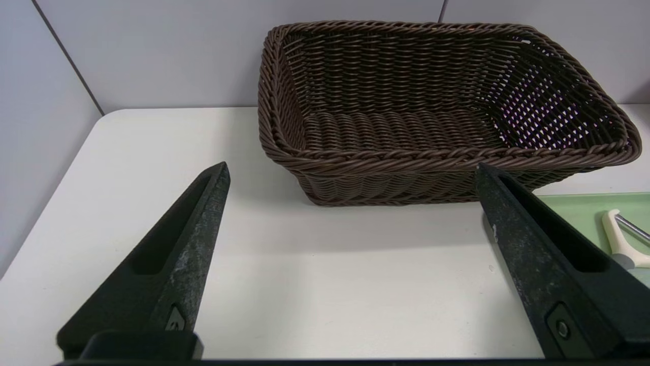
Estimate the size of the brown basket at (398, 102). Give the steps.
True size ≈ 29.4 cm
Edges: (258, 114), (621, 110)
Size in the image = √((621 - 258)² + (114 - 110)²) = 363 px
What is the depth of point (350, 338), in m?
0.24
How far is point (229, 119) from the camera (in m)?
0.40
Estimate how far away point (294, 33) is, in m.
0.33
